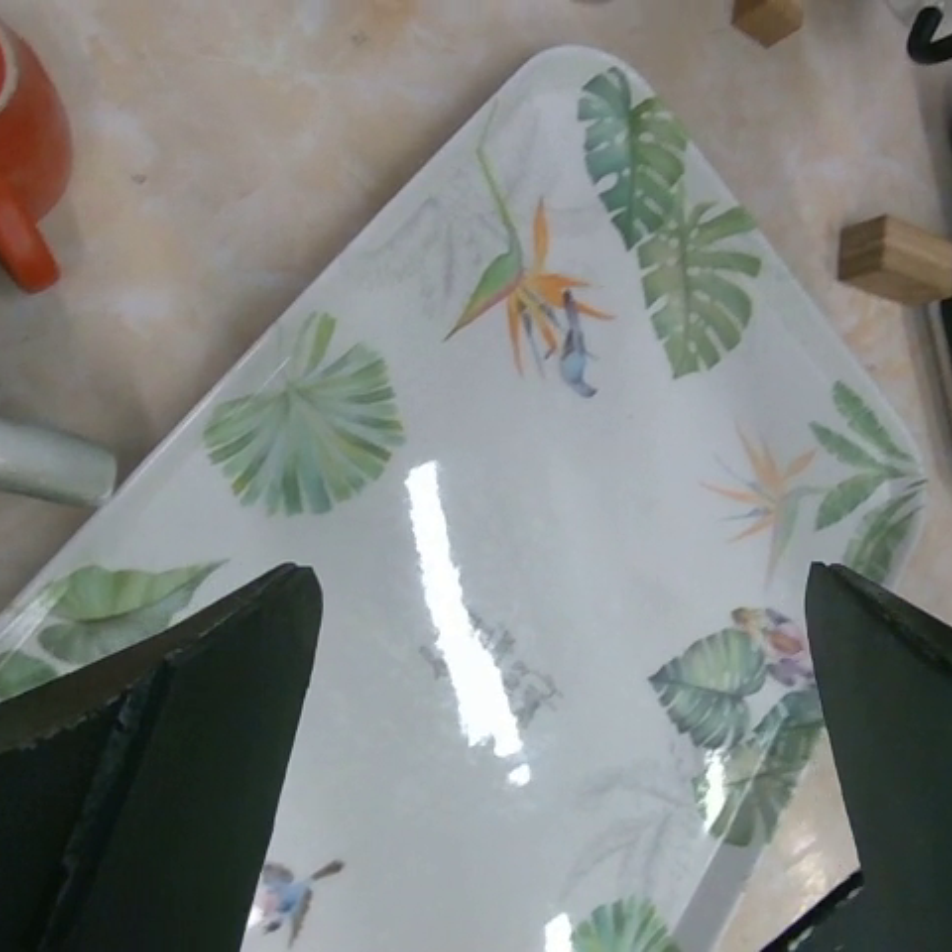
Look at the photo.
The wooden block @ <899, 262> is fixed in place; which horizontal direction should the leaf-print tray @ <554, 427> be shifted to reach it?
right
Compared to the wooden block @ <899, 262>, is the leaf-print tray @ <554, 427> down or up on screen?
down
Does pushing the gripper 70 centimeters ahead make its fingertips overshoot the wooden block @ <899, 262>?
yes
